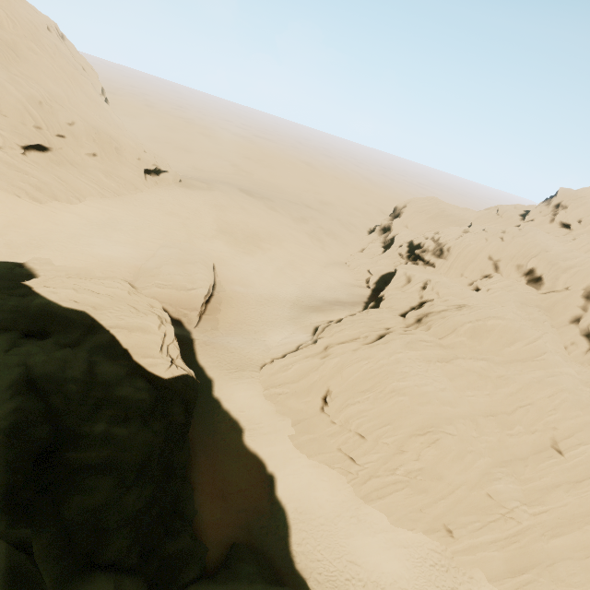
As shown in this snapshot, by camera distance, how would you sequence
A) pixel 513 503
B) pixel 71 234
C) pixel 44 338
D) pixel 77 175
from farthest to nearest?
pixel 77 175, pixel 71 234, pixel 513 503, pixel 44 338

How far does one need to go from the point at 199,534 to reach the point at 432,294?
111 feet

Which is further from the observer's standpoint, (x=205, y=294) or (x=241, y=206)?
(x=241, y=206)

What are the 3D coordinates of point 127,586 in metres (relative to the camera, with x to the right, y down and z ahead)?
(-7.97, 13.90, 14.05)

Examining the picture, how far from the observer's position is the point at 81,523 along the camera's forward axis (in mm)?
14031

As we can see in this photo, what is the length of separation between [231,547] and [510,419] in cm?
2524

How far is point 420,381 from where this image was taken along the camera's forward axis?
24.2m

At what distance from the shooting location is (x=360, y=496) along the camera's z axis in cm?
2536

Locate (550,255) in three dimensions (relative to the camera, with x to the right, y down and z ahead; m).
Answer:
(32.74, -5.01, 37.75)

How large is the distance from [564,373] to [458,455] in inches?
557

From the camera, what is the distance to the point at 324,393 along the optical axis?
27.5 m

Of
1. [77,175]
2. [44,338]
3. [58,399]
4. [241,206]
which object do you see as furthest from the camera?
[241,206]

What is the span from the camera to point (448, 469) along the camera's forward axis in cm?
2359

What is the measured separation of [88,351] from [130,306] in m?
3.78

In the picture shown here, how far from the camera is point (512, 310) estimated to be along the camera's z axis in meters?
33.7

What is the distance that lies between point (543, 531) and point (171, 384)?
31.9 m

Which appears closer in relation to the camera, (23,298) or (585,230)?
(23,298)

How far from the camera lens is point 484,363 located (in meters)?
26.9

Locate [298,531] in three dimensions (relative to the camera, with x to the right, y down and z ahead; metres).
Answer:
(0.25, 18.36, 22.91)

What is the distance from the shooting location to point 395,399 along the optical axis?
23453 mm

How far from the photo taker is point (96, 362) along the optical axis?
53.1 feet

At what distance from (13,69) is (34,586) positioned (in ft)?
177

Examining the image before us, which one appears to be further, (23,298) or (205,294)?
(205,294)
